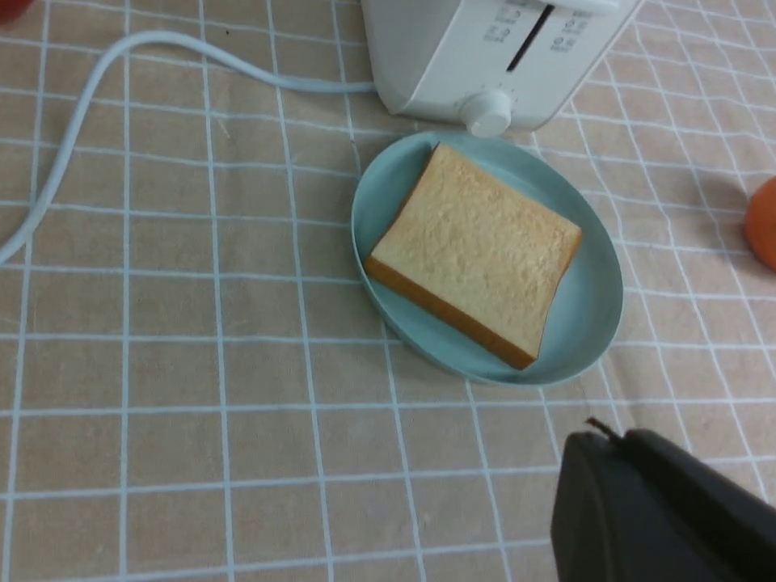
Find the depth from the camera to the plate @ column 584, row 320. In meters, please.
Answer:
Approximately 0.453 meters.
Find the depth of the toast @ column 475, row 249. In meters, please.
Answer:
Approximately 0.424 meters.
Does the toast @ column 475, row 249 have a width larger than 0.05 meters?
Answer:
yes
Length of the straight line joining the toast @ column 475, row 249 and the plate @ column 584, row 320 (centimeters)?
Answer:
Around 8.9 centimeters, point to point.
